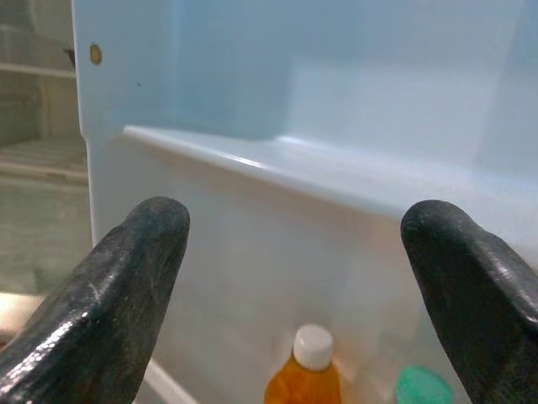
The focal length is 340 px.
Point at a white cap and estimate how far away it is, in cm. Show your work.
Location: (313, 345)
Edge pixels: (313, 324), (313, 370)
Size in pixels = 370 - 324 = 46 px
Physical size: about 3.2 cm
Depth = focal length * physical size / size in pixels = 340 * 3.2 / 46 = 23.7 cm
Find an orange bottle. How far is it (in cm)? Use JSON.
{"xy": [307, 380], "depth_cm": 24.6}
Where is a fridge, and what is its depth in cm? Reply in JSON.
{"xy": [298, 121], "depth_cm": 23.6}
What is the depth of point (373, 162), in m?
0.205
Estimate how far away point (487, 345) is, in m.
0.066
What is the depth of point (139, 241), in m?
0.071
